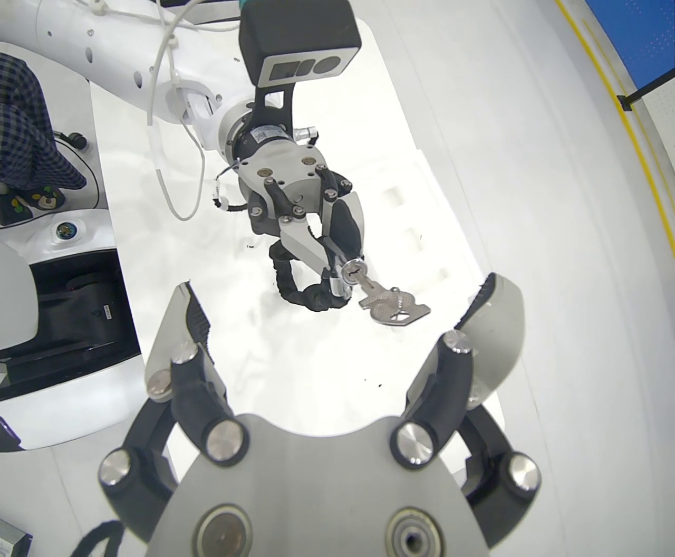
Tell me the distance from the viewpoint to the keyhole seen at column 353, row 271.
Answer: 17.3 cm
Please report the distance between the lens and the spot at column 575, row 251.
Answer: 137.1 cm
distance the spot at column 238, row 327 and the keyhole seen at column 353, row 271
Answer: 32.4 cm
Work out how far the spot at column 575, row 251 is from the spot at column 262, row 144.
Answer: 188.7 cm
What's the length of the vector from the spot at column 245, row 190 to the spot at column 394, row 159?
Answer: 37.3 cm
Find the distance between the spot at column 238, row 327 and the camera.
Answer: 42.9 cm
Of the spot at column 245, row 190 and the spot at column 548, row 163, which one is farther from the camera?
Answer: the spot at column 548, row 163
